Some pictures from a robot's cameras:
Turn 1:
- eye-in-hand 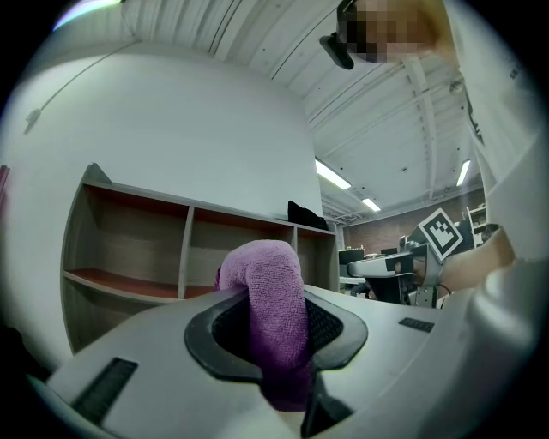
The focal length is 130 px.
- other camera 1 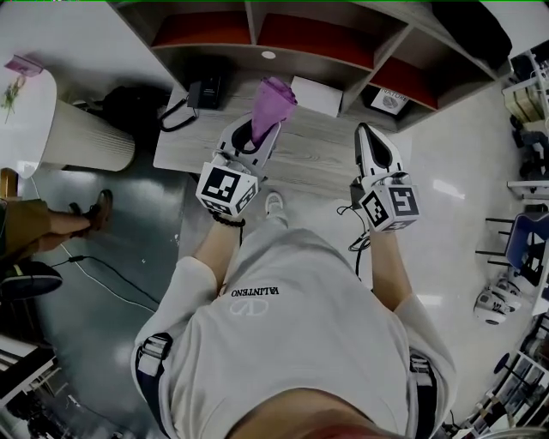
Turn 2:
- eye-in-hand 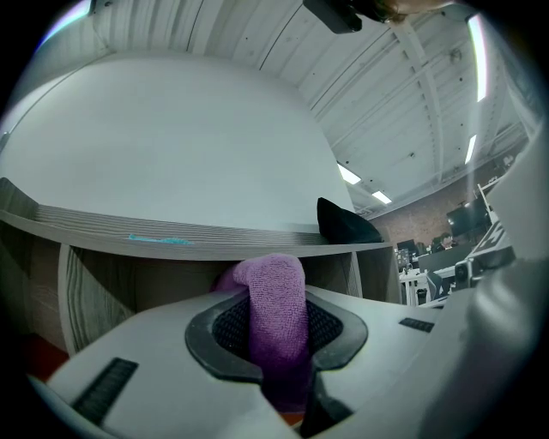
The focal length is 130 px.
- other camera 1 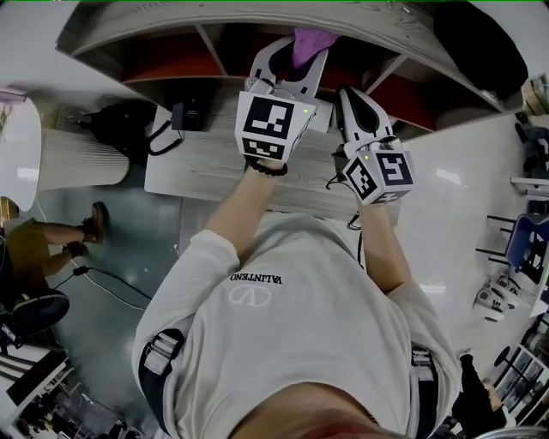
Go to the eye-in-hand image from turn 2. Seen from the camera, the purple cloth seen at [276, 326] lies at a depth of 8 centimetres.
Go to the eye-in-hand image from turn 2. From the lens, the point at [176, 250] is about 8 centimetres away.
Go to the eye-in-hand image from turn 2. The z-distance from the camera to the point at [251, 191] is 29 centimetres.
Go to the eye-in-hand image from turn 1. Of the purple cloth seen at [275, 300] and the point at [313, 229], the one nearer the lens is the purple cloth seen at [275, 300].
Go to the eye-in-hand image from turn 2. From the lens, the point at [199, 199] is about 23 centimetres away.
